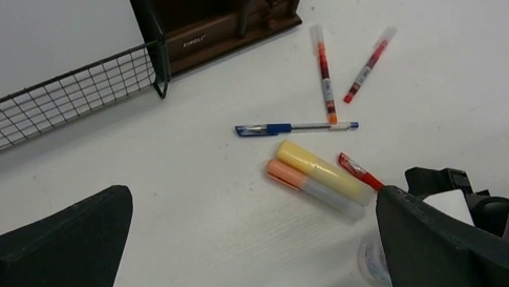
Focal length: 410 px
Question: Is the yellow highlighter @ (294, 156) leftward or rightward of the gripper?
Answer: Right

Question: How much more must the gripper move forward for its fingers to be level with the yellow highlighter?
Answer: Around 19.9 cm

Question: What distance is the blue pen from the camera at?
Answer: Around 47.4 cm

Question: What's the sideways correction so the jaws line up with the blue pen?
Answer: Right 0.7 cm

